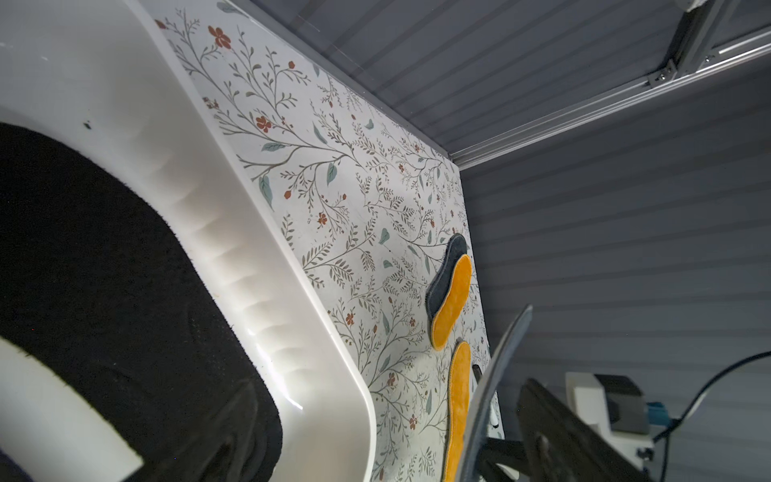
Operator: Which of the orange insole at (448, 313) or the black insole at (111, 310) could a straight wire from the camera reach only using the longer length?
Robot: the orange insole
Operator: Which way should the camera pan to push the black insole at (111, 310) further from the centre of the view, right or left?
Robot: right
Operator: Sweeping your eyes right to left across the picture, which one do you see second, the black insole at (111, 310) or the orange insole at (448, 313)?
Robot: the black insole
